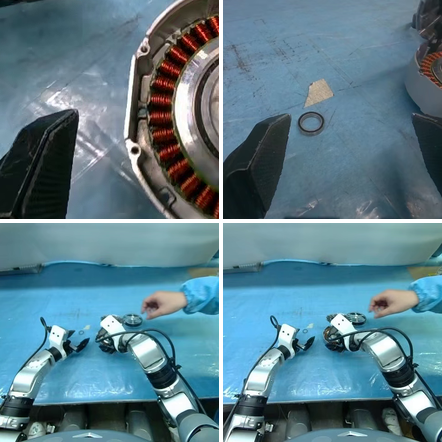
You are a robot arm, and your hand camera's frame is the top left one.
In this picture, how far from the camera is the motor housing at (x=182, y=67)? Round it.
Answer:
0.12 meters
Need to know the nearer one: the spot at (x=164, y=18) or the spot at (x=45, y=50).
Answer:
the spot at (x=164, y=18)
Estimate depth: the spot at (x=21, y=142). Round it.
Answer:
0.08 meters
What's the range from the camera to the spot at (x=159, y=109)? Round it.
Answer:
0.12 meters
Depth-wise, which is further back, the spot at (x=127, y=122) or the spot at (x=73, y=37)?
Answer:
the spot at (x=73, y=37)
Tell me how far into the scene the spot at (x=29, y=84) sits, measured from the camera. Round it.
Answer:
0.16 meters
